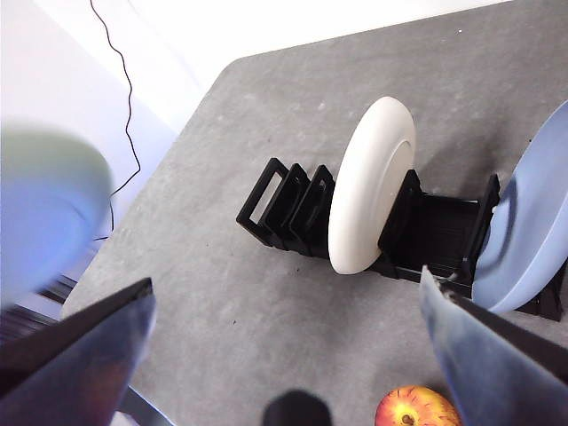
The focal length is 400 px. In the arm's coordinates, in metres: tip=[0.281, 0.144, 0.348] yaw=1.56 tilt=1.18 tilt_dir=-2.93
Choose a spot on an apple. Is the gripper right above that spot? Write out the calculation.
Apple: pixel (409, 406)
Spot straight below the gripper: below the picture
Gap right in the picture ≈ -0.031 m
Gap up in the picture ≈ 0.046 m
Picture right, in the arm's axes = (cos(yaw), sin(yaw)) = (cos(1.56), sin(1.56)) = (0.011, 1.000)
Picture up, in the arm's axes = (-sin(yaw), cos(yaw)) = (-1.000, 0.011)
Move = gap right · picture right + gap up · picture up = -0.031 · (0.011, 1.000) + 0.046 · (-1.000, 0.011) = (-0.046, -0.030) m
Target = tip + move = (0.281, 0.144) + (-0.046, -0.030) = (0.235, 0.114) m
Length of the move = √((-0.046)² + (-0.030)²) = 0.055 m
Lined up (within 0.02 m)? 0.055 ≥ 0.02, so no
